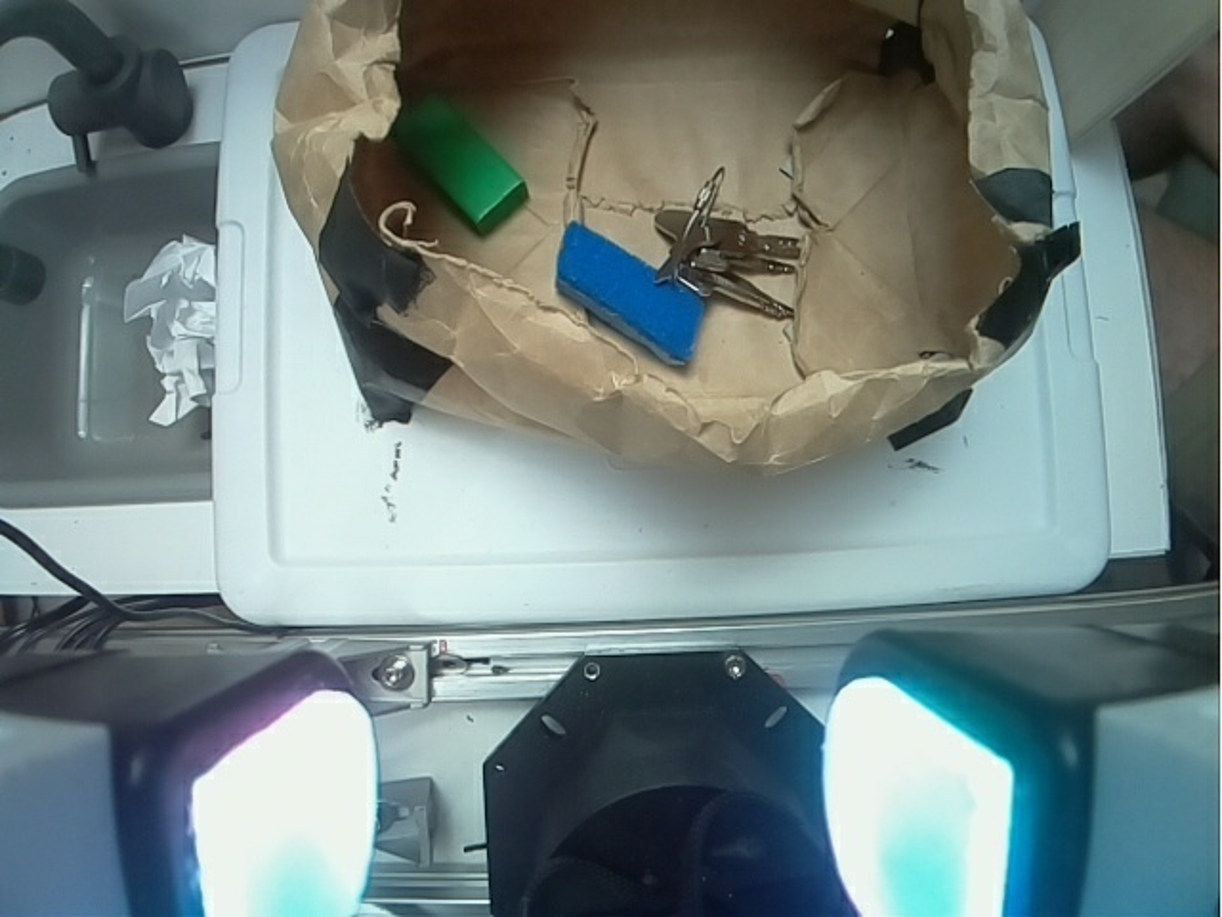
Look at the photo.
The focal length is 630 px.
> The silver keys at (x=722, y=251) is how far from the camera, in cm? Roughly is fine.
~28 cm
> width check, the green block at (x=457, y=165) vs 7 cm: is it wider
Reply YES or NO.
NO
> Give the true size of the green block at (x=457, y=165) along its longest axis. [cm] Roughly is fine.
~7 cm
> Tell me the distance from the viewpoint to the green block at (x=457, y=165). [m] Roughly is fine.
~0.28 m
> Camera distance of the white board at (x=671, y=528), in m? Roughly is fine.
~0.28 m
